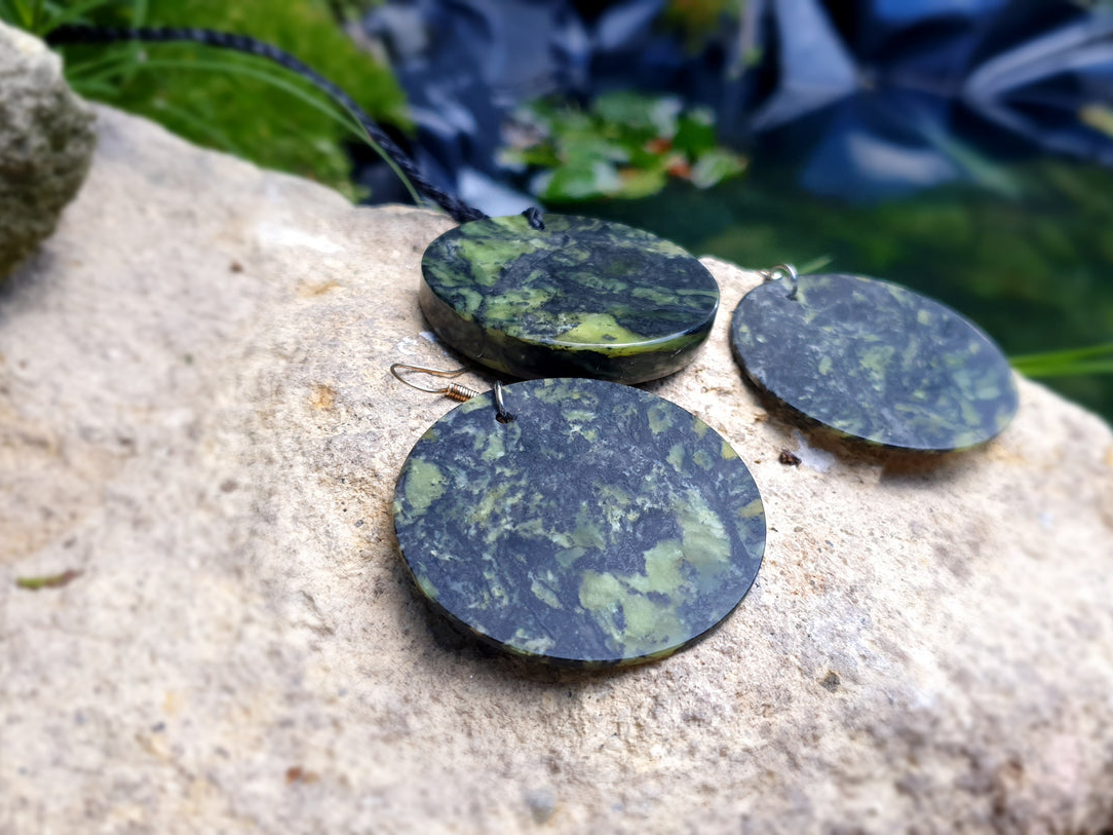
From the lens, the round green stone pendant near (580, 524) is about 11 centimetres away.
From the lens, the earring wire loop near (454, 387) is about 13 centimetres away.
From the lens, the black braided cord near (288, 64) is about 16 centimetres away.
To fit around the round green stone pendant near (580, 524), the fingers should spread 4 centimetres.
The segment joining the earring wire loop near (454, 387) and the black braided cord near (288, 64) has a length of 6 centimetres.
